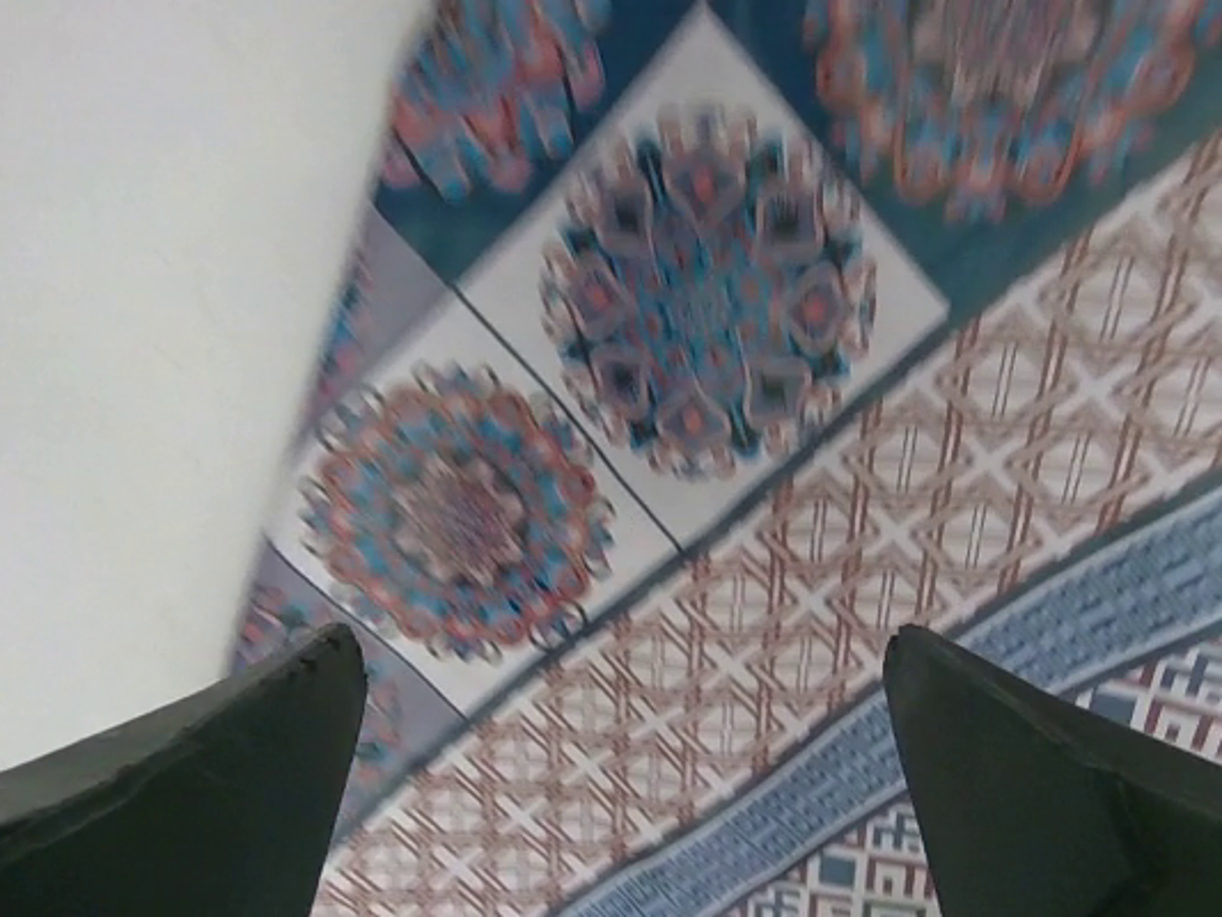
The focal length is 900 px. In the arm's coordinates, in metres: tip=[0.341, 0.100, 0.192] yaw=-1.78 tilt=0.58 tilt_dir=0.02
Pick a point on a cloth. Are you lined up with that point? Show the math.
Cloth: at (792, 319)
Spot straight below the gripper: (700, 442)
Error right in the image: about 0.028 m
Error up in the image: about 0.042 m
Image right, in the arm's axes = (cos(yaw), sin(yaw)) = (cos(-1.78), sin(-1.78)) = (-0.208, -0.978)
Image up, in the arm's axes = (-sin(yaw), cos(yaw)) = (0.978, -0.208)
Move = error right * image right + error up * image up = 0.028 * (-0.208, -0.978) + 0.042 * (0.978, -0.208) = (0.035, -0.036) m
Target = tip + move = (0.341, 0.100) + (0.035, -0.036) = (0.376, 0.064) m
Distance to move = sqrt(0.035^2 + (-0.036)^2) = 0.050 m
Lined up (within 0.02 m)? 0.050 >= 0.02, so no
